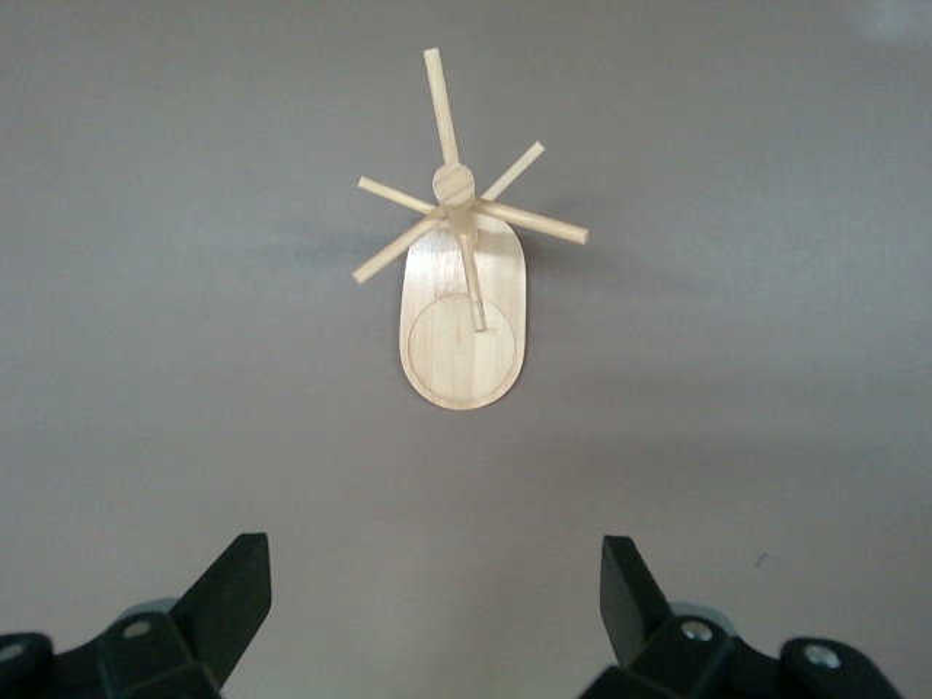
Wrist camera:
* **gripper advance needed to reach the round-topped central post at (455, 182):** 17.7 cm
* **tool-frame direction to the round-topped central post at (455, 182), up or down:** up
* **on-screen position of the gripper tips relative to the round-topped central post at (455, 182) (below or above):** below
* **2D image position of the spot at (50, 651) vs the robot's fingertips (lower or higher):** lower
